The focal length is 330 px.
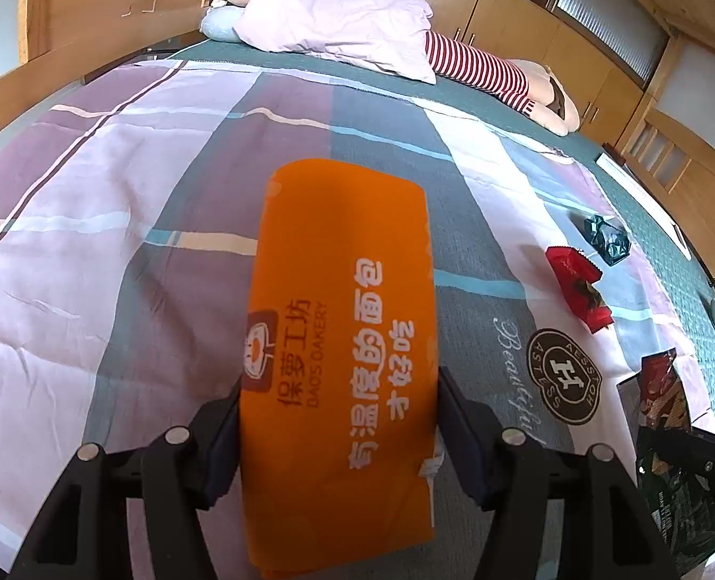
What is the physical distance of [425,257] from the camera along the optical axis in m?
0.113

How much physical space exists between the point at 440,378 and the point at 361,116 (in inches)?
14.83

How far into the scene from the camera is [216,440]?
0.072 m

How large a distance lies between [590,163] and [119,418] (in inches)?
44.68

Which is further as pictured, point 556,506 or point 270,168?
point 270,168

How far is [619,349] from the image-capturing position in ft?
0.776

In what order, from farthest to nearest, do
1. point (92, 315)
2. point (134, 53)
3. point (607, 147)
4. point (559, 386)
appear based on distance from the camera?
point (607, 147), point (134, 53), point (559, 386), point (92, 315)

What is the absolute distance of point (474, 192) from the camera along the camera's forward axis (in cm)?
32.6

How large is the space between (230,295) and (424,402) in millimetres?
118

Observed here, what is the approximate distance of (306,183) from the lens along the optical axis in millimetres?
103

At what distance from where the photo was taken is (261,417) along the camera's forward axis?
8.3 centimetres

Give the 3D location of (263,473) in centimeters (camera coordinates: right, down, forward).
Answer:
(-2.6, 5.2, 7.9)

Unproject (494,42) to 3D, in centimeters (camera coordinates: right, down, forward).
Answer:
(57.9, -102.1, 97.0)

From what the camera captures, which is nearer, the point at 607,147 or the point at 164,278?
the point at 164,278

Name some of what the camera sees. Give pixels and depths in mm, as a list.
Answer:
- orange bag (342,354): 89 mm

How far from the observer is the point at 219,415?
0.082 metres

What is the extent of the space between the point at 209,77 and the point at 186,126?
0.193m

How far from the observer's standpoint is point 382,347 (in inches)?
3.73
